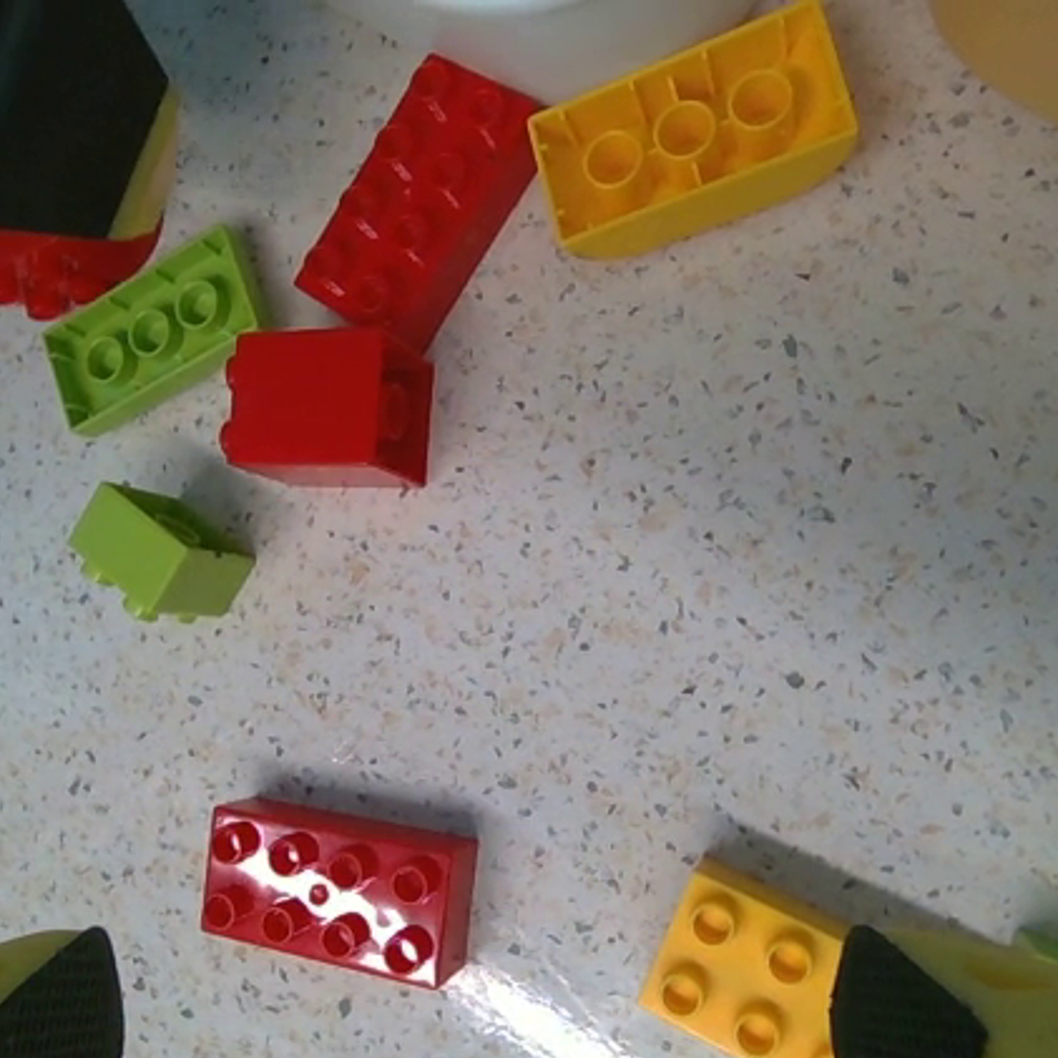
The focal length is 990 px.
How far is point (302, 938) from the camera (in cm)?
23.2
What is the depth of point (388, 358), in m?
0.223
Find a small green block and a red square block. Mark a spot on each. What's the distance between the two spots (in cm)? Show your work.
Small green block: pixel (164, 327), depth ≈ 26.6 cm
Red square block: pixel (360, 893), depth ≈ 22.8 cm
Gap across the image ≈ 15.3 cm
Depth gap = 26.6 - 22.8 = 3.8 cm
Total distance = √(gap across the image² + depth gap²) = √(15.3² + 3.8²) = 15.8 cm
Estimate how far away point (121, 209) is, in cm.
20.6
